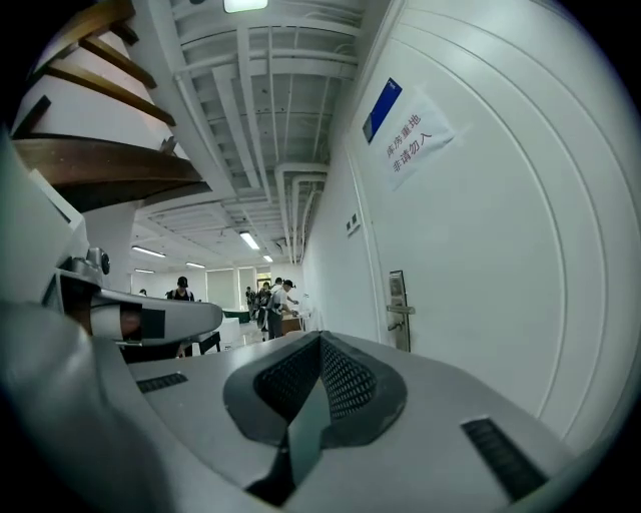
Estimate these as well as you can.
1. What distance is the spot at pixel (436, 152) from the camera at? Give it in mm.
290 mm
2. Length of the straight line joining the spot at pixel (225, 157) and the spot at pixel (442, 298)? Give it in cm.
209.7 cm
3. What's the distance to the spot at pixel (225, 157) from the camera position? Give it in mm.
1329 mm
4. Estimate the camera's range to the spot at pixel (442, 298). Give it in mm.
338 mm
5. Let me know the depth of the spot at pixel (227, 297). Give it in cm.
437.2 cm
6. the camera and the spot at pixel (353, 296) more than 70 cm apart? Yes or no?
yes
